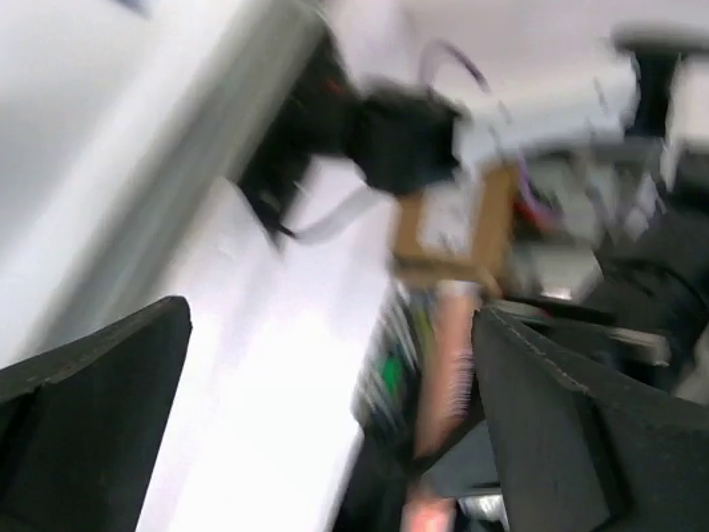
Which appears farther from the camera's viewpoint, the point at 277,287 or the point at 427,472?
the point at 277,287

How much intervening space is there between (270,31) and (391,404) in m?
0.743

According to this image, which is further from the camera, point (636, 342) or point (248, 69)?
point (248, 69)

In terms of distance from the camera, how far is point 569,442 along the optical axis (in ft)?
0.273

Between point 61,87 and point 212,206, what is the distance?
0.470 ft

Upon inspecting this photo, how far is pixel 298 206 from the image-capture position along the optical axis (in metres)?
0.522

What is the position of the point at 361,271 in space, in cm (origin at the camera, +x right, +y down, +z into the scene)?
(0.9, 0.8, 74.1)

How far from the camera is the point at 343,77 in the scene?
53.5 cm

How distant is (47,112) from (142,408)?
202 mm

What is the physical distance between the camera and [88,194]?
0.942 feet

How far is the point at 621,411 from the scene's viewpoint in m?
0.072

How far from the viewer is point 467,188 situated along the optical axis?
0.798 m

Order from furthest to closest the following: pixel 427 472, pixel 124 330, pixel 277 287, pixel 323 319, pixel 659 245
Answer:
pixel 323 319
pixel 277 287
pixel 659 245
pixel 427 472
pixel 124 330

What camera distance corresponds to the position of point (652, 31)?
0.591 metres

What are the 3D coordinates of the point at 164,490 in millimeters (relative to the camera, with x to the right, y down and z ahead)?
(-145, 171, 399)

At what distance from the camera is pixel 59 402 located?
0.085 m

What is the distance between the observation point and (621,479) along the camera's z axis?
68 millimetres

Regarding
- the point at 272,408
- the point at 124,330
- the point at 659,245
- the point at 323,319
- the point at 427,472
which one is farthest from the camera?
the point at 323,319

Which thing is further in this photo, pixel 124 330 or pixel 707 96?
pixel 707 96

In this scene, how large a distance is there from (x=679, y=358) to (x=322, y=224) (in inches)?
16.45

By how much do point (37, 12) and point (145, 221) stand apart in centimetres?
13.3

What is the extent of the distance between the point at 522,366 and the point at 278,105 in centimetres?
38.0

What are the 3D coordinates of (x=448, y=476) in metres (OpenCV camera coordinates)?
(0.031, 0.069, 0.173)
